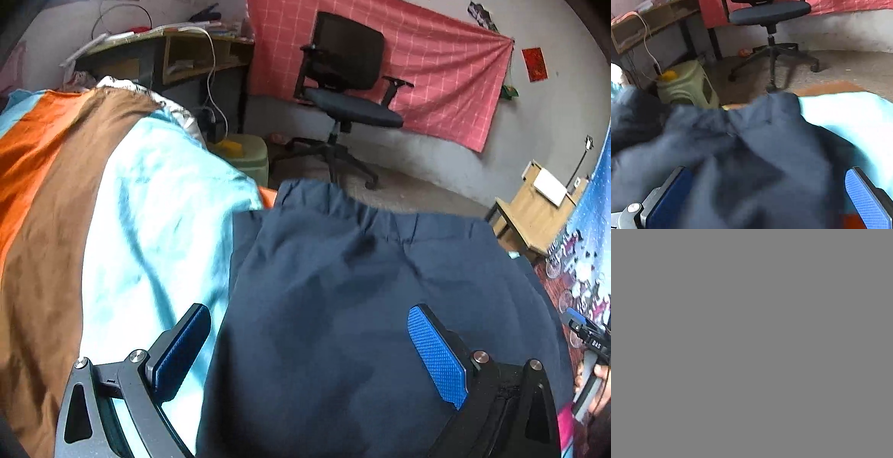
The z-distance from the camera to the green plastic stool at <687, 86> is eighty-six centimetres.
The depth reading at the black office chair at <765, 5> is one hundred nine centimetres.
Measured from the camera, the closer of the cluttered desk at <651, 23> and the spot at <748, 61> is the cluttered desk at <651, 23>.
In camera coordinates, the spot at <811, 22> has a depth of one hundred thirty-eight centimetres.
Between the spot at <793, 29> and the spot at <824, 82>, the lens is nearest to the spot at <824, 82>.
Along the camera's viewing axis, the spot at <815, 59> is one hundred twenty-one centimetres out.
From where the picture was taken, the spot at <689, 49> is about one hundred seventy-seven centimetres away.
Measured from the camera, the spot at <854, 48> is one hundred forty centimetres away.
